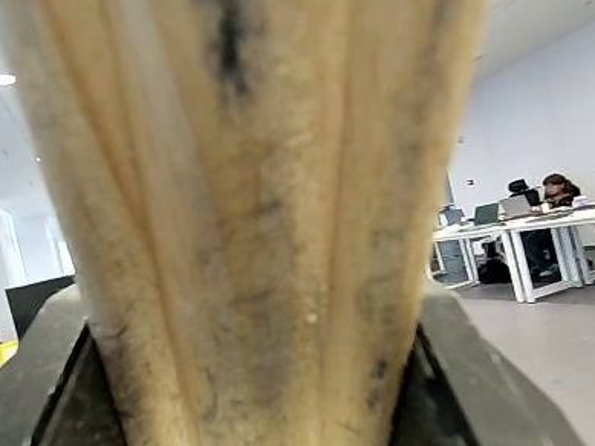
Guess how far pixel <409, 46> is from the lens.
The distance between the lens and pixel <409, 46> is 6.2 cm.

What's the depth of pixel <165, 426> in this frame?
The estimated depth of pixel <165, 426> from the camera is 6.8 cm.

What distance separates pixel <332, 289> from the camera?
The depth of pixel <332, 289> is 6.0 cm.

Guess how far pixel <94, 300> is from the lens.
Pixel <94, 300> has a depth from the camera of 5.9 cm.

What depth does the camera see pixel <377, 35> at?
The distance between the lens and pixel <377, 35> is 6.1 cm.

